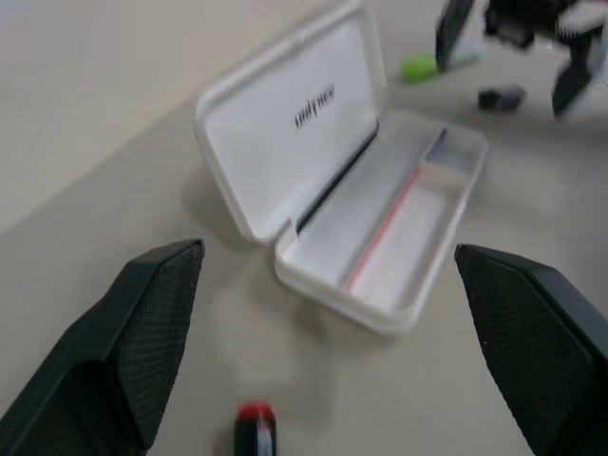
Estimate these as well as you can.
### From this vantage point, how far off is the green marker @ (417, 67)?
The depth is 39.5 centimeters.

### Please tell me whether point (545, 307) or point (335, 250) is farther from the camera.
Point (335, 250).

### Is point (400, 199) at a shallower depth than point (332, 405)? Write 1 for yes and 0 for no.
0

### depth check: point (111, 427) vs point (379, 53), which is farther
Probably point (379, 53).

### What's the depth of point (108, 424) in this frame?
Roughly 6.2 centimeters from the viewpoint.

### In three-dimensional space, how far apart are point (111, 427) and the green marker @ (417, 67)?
About 42.0 centimeters.

